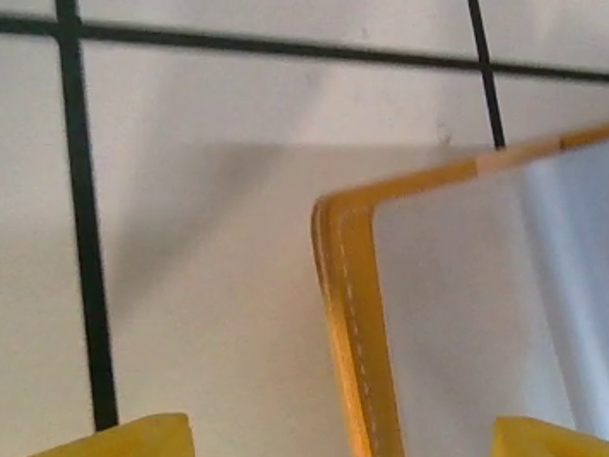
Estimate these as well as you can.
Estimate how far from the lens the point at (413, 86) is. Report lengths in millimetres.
152
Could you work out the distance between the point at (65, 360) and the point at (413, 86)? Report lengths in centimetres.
9.3
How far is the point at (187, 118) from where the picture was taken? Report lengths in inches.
4.8
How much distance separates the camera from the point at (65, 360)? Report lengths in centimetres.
10.5
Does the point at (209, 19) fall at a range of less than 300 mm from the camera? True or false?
True
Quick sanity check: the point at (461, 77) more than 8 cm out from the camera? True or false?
True
